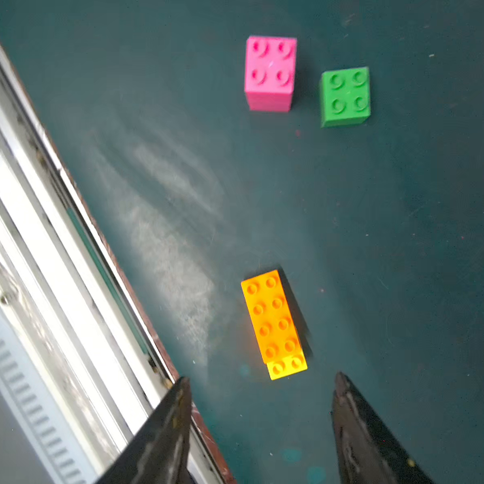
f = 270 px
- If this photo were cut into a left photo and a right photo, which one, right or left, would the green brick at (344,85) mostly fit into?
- Right.
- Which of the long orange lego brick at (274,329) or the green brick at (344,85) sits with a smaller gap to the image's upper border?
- The green brick.
